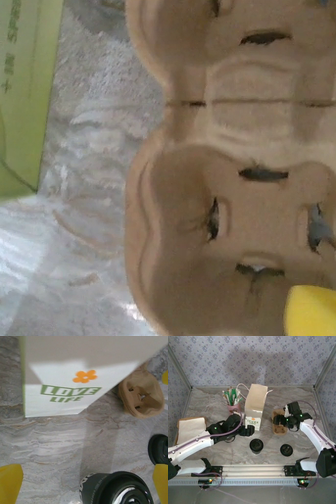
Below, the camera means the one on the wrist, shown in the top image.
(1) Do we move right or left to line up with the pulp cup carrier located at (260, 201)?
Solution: Right
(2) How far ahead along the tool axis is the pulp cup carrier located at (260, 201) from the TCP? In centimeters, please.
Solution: 8.7 cm
